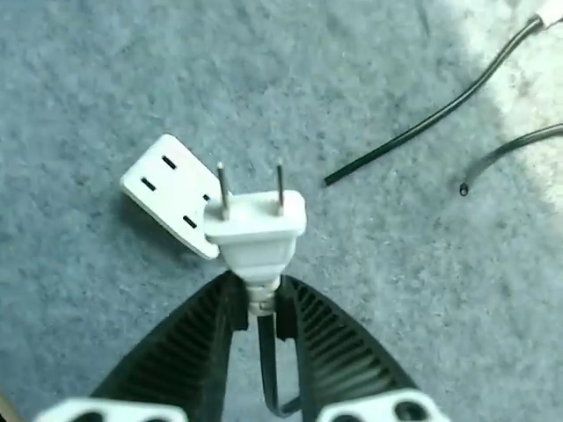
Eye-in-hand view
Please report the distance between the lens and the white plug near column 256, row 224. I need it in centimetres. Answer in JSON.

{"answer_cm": 9.8}

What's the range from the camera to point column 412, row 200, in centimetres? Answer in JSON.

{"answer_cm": 19.4}

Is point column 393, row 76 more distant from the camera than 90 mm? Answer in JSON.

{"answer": true}

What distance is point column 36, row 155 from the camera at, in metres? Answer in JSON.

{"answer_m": 0.172}

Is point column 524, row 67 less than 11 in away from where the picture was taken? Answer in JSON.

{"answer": true}

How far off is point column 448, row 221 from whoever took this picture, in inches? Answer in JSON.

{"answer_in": 7.7}

